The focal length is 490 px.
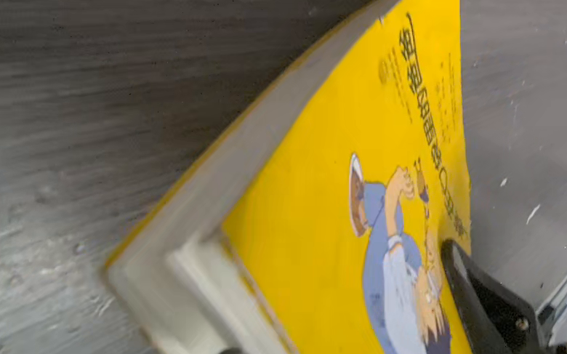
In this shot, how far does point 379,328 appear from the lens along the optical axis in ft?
0.47

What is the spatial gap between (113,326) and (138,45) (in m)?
0.09

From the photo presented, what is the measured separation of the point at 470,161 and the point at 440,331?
175 millimetres

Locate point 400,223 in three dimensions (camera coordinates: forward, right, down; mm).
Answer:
(174, 43, 15)

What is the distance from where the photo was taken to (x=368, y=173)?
0.502 ft

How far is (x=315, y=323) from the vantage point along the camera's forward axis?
11.6 cm

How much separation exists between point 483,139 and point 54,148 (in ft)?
0.92

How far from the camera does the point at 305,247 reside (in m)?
0.12

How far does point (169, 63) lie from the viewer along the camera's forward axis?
0.529 feet

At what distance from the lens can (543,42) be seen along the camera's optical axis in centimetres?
36.8

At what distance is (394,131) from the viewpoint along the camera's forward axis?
0.18m

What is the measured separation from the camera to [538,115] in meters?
0.41

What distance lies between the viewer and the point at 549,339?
0.63m

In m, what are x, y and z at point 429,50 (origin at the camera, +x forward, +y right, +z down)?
(0.212, 0.068, -0.055)

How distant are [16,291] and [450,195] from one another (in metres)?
0.18

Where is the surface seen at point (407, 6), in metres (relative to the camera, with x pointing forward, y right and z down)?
(0.187, 0.051, -0.066)
